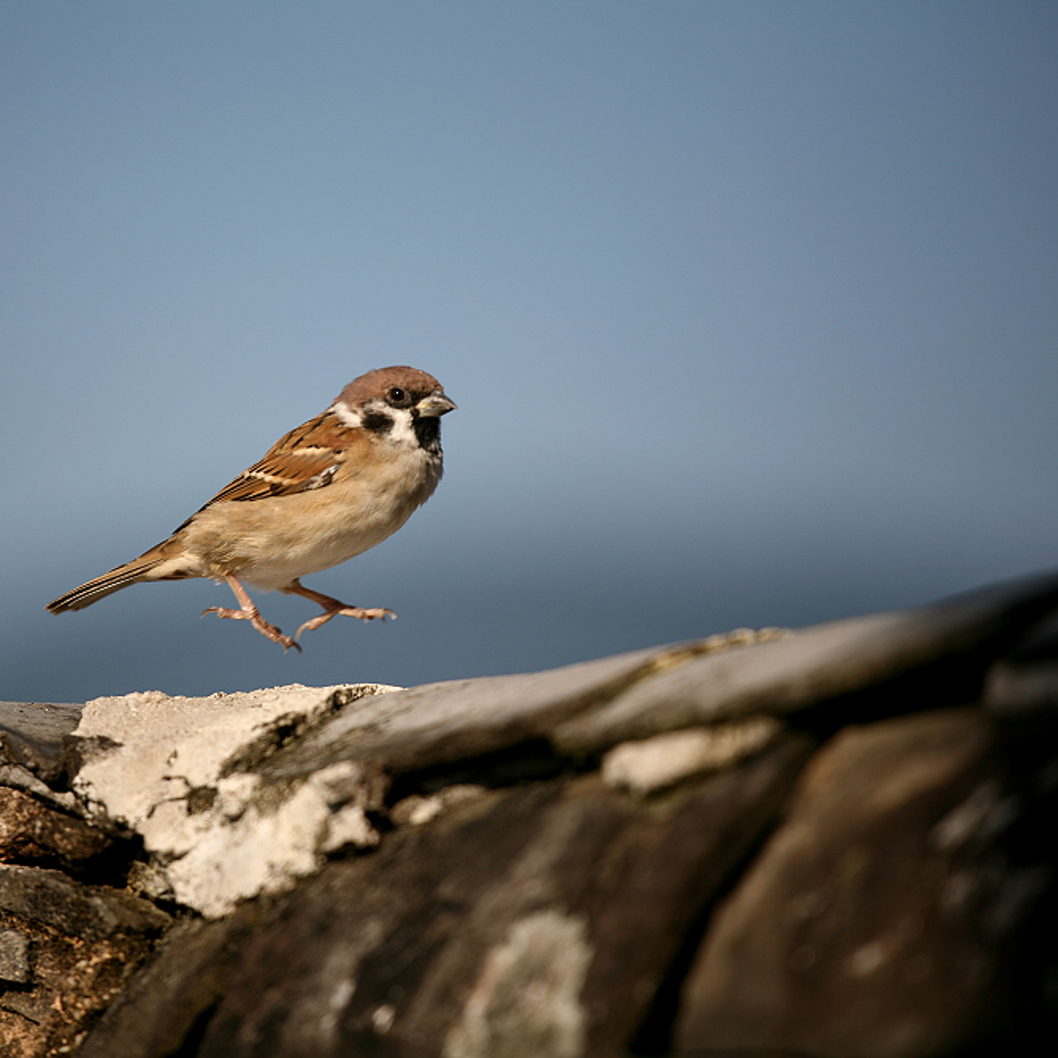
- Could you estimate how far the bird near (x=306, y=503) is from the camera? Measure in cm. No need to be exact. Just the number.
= 47
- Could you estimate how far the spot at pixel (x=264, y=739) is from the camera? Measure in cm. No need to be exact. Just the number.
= 32
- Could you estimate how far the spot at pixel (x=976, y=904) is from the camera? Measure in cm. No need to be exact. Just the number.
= 21
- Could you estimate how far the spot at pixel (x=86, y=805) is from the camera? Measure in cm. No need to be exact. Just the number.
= 32
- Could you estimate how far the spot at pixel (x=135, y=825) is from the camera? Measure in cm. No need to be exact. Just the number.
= 31
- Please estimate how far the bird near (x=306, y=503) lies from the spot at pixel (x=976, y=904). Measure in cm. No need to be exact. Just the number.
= 28
